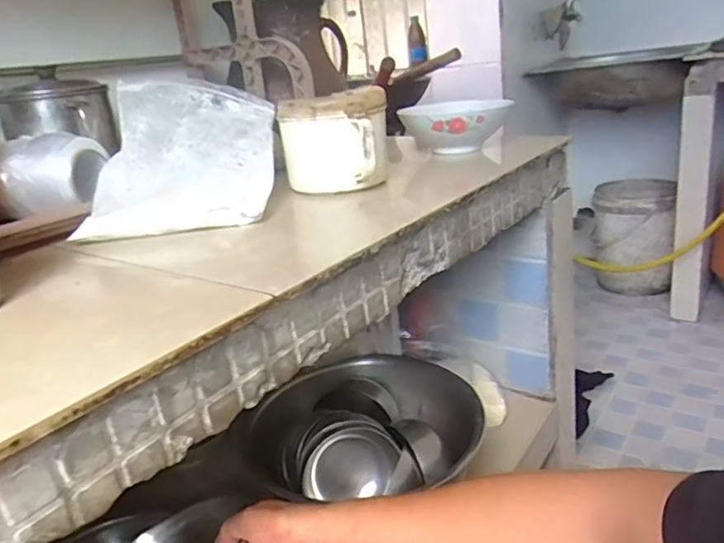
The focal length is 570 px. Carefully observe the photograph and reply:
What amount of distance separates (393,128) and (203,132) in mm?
264

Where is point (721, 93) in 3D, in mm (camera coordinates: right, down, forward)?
(988, -490, 1566)

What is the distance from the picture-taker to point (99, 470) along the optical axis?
0.285 meters

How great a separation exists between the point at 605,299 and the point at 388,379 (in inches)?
58.05

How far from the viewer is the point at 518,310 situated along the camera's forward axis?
2.796 ft

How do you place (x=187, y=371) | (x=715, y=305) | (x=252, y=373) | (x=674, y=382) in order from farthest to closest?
(x=715, y=305) → (x=674, y=382) → (x=252, y=373) → (x=187, y=371)

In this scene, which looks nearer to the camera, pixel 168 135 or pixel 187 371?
pixel 187 371

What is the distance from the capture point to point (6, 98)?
1.993 ft

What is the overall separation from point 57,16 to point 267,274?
0.484 metres

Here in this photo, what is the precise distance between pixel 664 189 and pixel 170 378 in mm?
2175

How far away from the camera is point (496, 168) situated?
0.796 metres

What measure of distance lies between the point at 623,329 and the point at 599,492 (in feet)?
5.179

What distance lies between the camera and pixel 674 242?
6.562ft

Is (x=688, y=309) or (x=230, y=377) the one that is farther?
(x=688, y=309)

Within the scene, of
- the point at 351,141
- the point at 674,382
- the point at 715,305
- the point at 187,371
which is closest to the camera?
the point at 187,371

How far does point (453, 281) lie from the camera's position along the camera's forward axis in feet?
2.917

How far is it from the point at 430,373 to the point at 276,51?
0.473m

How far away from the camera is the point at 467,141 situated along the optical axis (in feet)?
2.420

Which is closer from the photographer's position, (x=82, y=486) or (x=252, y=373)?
(x=82, y=486)

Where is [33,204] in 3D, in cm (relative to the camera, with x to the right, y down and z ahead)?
(-31.8, -6.5, 55.1)

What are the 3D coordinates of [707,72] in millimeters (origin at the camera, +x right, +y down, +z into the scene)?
(941, -543, 1556)

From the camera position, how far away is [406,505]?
0.436 metres

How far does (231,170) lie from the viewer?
57.4 centimetres
